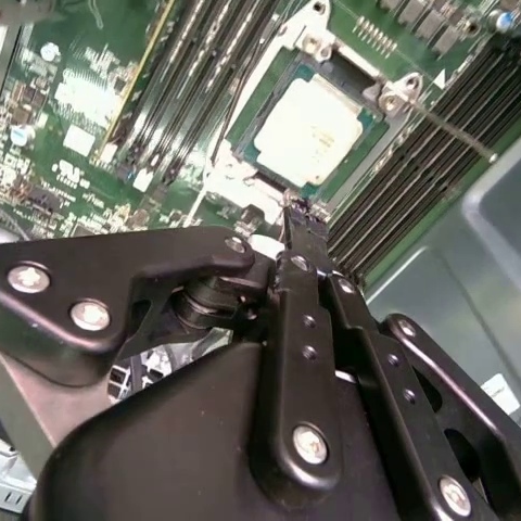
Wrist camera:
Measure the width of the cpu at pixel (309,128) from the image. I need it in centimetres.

That'd be about 4.2 cm.

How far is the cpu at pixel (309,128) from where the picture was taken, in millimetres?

The depth is 207 mm.

